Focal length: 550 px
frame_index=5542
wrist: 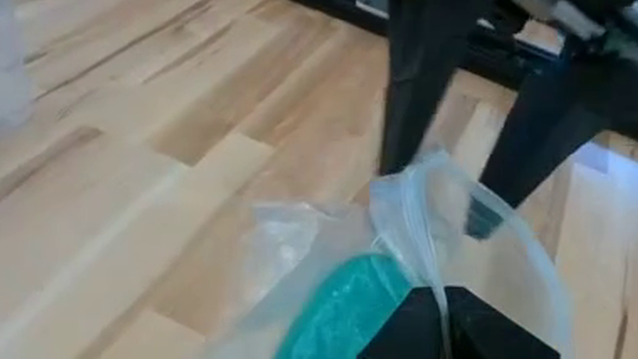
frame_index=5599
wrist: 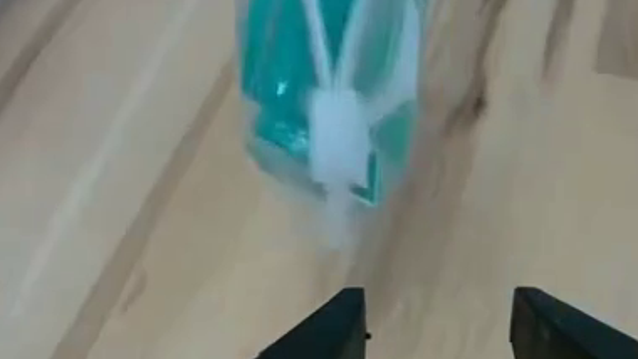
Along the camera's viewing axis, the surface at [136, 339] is 9.4 inches out.
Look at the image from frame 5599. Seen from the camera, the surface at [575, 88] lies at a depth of 10.4 inches.
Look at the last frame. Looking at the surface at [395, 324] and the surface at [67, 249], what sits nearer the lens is the surface at [395, 324].
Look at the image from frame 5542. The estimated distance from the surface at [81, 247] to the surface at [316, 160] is 7.0 inches.
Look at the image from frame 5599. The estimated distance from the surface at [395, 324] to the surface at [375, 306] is 0.5 inches.
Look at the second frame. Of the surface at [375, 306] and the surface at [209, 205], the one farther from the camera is the surface at [209, 205].
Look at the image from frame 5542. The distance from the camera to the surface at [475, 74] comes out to 22.7 inches.
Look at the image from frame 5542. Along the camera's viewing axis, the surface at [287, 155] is 17.0 inches out.
